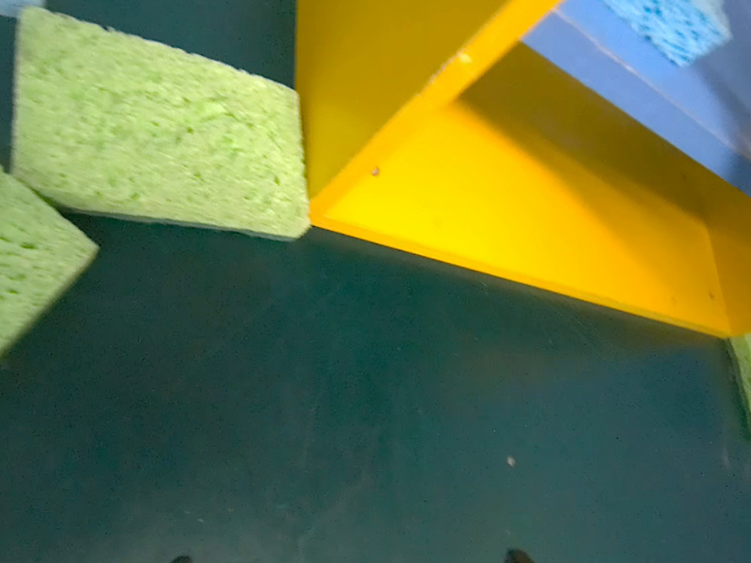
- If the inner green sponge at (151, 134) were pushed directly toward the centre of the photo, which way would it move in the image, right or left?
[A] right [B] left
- A
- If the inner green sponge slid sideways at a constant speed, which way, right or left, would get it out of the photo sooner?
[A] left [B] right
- A
